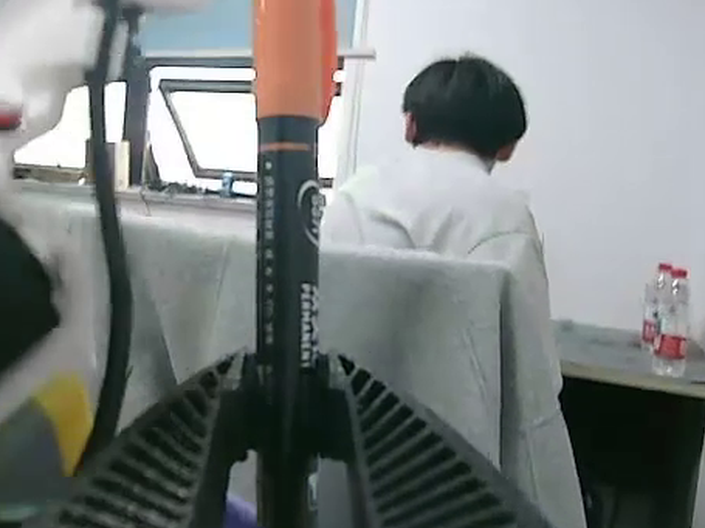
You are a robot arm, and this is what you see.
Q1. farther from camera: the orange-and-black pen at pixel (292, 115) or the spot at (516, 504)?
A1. orange-and-black pen at pixel (292, 115)

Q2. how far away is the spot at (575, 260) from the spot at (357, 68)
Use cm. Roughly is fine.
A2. 88

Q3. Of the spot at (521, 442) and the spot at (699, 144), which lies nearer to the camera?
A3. spot at (521, 442)

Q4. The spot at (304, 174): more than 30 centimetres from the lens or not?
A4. No.

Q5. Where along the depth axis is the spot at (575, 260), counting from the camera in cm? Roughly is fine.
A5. 188

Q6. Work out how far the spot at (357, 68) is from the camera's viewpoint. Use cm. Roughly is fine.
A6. 215

